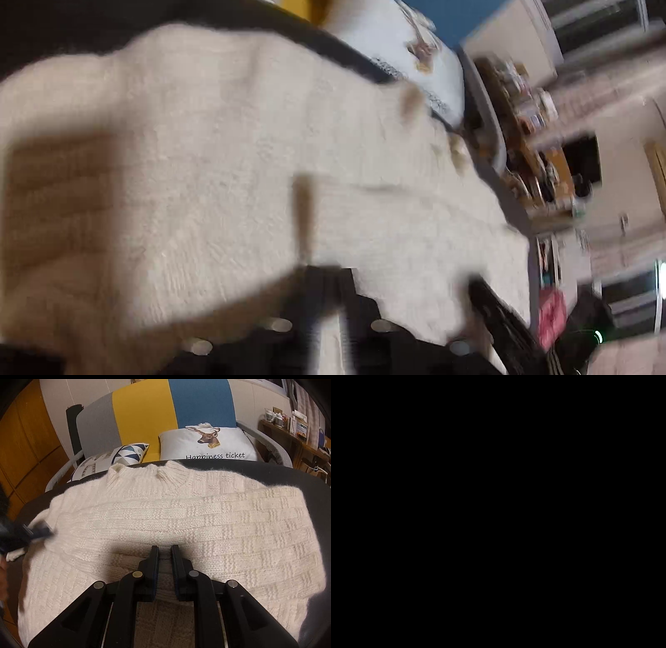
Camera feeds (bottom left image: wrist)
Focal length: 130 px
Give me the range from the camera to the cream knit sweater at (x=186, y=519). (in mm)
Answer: 131 mm
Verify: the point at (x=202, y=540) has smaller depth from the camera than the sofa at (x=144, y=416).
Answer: yep
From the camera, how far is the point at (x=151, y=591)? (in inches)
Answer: 2.6 in
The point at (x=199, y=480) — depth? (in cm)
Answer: 17.4 cm
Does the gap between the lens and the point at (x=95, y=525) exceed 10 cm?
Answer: yep
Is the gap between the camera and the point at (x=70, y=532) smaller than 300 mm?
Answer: yep
